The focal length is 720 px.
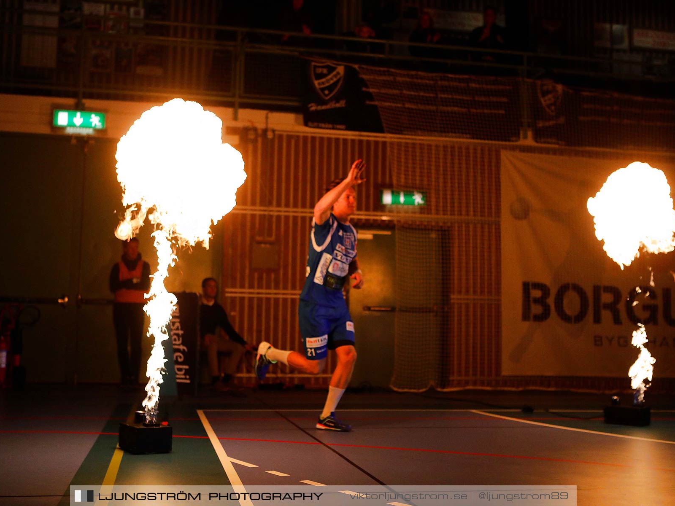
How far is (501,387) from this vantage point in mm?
12441

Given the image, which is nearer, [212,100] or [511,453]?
[511,453]

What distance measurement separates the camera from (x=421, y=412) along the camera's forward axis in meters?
8.54

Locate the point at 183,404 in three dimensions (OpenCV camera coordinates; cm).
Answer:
(-184, 181, 860)

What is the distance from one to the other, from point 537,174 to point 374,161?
2869 millimetres

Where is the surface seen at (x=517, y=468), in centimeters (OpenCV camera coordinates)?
(117, 141, 475)

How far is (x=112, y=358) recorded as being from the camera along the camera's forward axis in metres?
11.3

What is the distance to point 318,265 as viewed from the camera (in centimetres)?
667

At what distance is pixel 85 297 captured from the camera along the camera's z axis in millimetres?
11321

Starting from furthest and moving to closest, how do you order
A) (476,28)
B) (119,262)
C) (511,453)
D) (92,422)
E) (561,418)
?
(476,28) → (119,262) → (561,418) → (92,422) → (511,453)

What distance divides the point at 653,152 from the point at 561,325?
12.4ft

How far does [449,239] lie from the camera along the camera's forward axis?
12.7m

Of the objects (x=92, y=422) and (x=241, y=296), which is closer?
(x=92, y=422)

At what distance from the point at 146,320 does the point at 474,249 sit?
5.70 m

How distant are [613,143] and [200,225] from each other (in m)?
10.1

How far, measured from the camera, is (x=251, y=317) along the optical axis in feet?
38.4

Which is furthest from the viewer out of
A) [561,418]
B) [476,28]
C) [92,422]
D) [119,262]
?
[476,28]

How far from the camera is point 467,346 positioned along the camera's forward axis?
41.0ft

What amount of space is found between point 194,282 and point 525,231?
5696 mm

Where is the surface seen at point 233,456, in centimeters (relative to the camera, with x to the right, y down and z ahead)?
(-71, 140, 493)

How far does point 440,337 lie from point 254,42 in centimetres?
627

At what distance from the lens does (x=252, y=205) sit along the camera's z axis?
11928 millimetres

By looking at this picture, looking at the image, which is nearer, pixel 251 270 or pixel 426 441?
pixel 426 441
